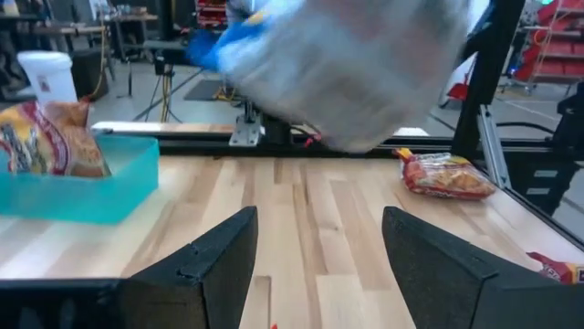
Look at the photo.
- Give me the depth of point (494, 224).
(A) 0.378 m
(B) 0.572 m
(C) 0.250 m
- A
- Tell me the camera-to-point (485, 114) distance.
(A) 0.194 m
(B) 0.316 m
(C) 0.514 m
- C
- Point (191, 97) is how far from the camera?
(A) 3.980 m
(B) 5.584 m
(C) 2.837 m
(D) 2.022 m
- A
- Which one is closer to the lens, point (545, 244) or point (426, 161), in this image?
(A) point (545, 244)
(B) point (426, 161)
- A
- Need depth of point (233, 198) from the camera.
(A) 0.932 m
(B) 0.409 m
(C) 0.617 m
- B
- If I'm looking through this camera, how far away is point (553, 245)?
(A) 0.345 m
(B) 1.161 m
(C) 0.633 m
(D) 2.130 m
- A
